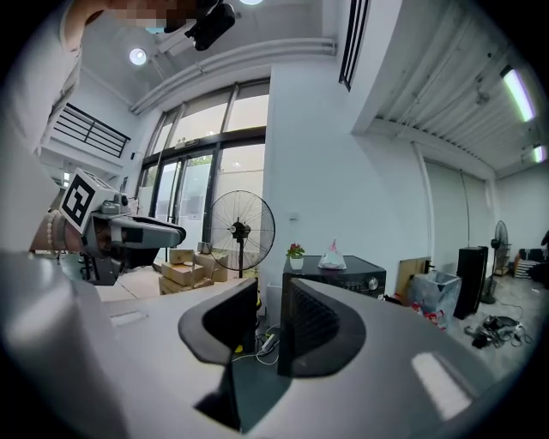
(1) i need the depth for the point at (x=260, y=183)
[m] Answer in JSON.
Solution: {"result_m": 1.84}
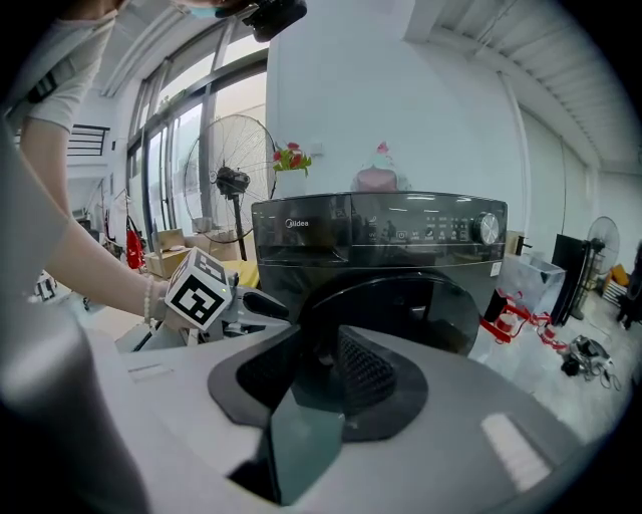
(2) i need the depth for the point at (x=235, y=249)
[m] Answer in JSON.
Solution: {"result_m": 1.28}
